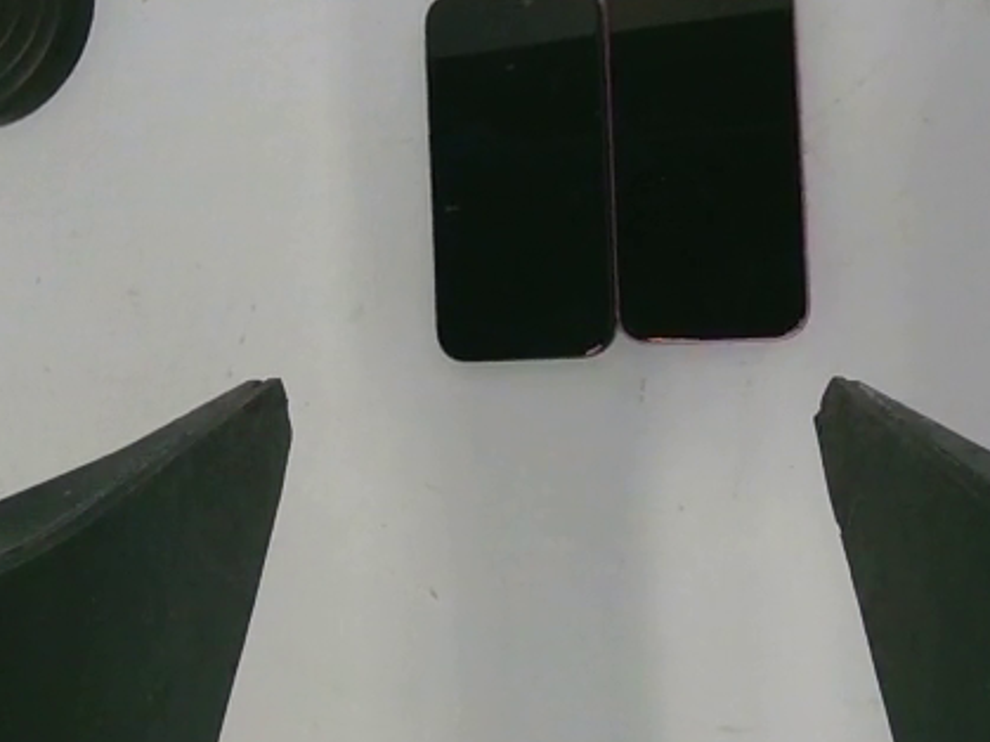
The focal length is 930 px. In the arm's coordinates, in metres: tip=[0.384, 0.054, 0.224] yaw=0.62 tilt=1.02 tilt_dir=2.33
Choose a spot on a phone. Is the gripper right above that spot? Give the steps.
Phone: pixel (702, 24)
Where the gripper would land: (682, 400)
Offset right in the image ≈ 0.013 m
Offset up in the image ≈ 0.140 m
Image right, in the arm's axes = (cos(yaw), sin(yaw)) = (cos(0.62), sin(0.62)) = (0.814, 0.581)
Image up, in the arm's axes = (-sin(yaw), cos(yaw)) = (-0.581, 0.814)
Move = offset right * image right + offset up * image up = 0.013 * (0.814, 0.581) + 0.140 * (-0.581, 0.814) = (-0.071, 0.122) m
New position = tip + move = (0.384, 0.054) + (-0.071, 0.122) = (0.313, 0.176) m
Distance to move = sqrt((-0.071)^2 + 0.122^2) = 0.141 m
Lined up (within 0.02 m)? 0.141 >= 0.02, so no
